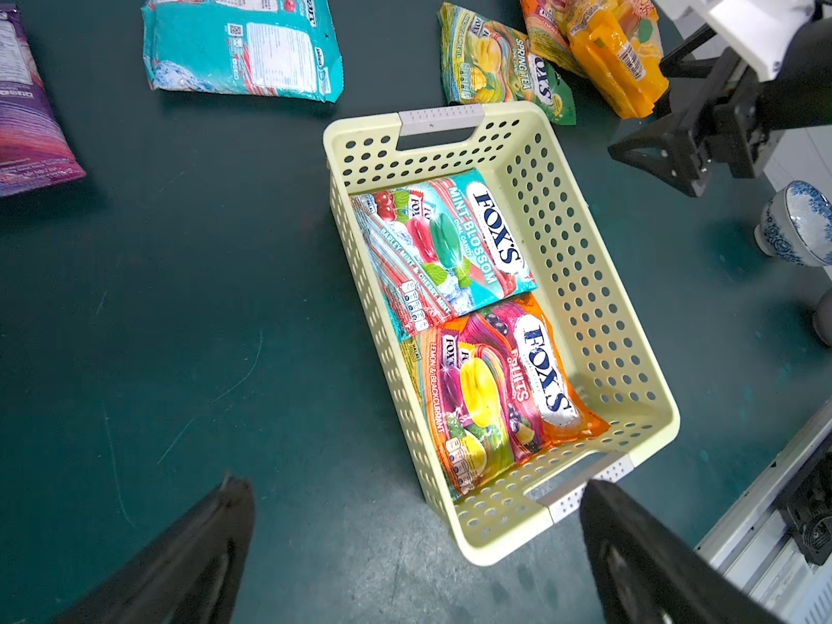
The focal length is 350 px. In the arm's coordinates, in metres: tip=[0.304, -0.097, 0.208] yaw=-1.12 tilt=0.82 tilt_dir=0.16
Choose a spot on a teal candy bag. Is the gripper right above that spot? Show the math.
Teal candy bag: pixel (217, 46)
Going straight down, the gripper lands at: (343, 449)
Error right in the picture ≈ -0.132 m
Error up in the picture ≈ 0.317 m
Picture right, in the arm's axes = (cos(yaw), sin(yaw)) = (cos(-1.12), sin(-1.12)) = (0.436, -0.900)
Picture up, in the arm's axes = (-sin(yaw), cos(yaw)) = (0.900, 0.436)
Move = error right × picture right + error up × picture up = -0.132 × (0.436, -0.900) + 0.317 × (0.900, 0.436) = (0.228, 0.257) m
Target = tip + move = (0.304, -0.097) + (0.228, 0.257) = (0.532, 0.160) m
Distance to move = √(0.228² + 0.257²) = 0.344 m
Lined up (within 0.02 m)? 0.344 ≥ 0.02, so no
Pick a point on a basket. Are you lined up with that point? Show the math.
Basket: pixel (511, 148)
Going straight down, the gripper lands at: (343, 449)
Error right in the picture ≈ 0.149 m
Error up in the picture ≈ 0.270 m
Picture right, in the arm's axes = (cos(yaw), sin(yaw)) = (cos(-1.12), sin(-1.12)) = (0.436, -0.900)
Picture up, in the arm's axes = (-sin(yaw), cos(yaw)) = (0.900, 0.436)
Move = error right × picture right + error up × picture up = 0.149 × (0.436, -0.900) + 0.270 × (0.900, 0.436) = (0.308, -0.016) m
Target = tip + move = (0.304, -0.097) + (0.308, -0.016) = (0.612, -0.113) m
Distance to move = √(0.308² + (-0.016)²) = 0.308 m
Lined up (within 0.02 m)? 0.308 ≥ 0.02, so no
